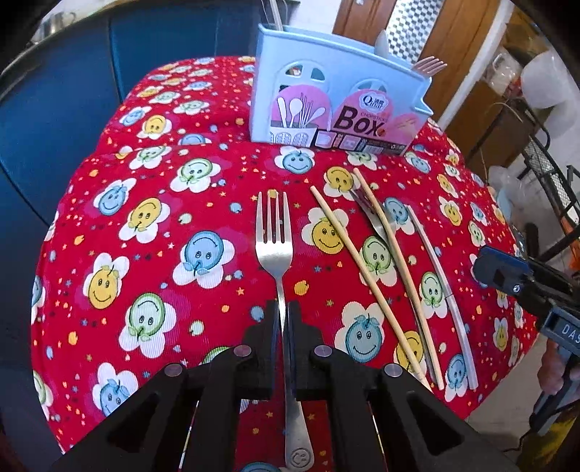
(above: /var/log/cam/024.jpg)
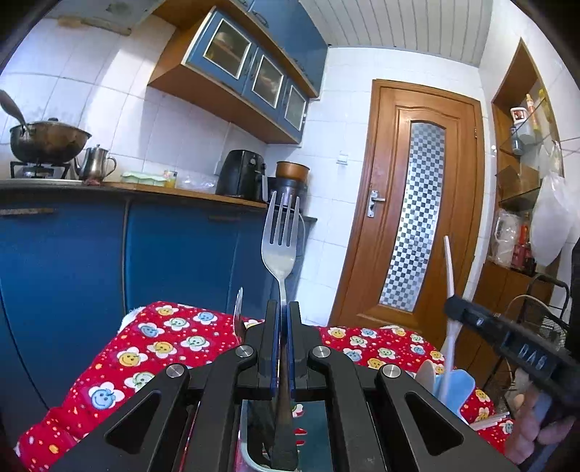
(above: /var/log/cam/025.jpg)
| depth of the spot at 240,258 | 0.93 m |
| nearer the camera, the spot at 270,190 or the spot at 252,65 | the spot at 252,65 |
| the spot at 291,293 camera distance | 1.57 m |
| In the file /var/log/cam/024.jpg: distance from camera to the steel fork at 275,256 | 0.14 m |
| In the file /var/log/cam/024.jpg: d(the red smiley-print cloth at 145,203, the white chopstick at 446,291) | 0.25 m |
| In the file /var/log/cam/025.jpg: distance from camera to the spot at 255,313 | 1.17 m |
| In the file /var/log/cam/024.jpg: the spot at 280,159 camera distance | 0.18 m |
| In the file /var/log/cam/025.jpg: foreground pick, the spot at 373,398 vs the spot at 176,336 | the spot at 373,398 |
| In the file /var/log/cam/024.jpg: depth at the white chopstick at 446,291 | 0.15 m |
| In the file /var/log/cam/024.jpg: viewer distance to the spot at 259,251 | 0.14 m |
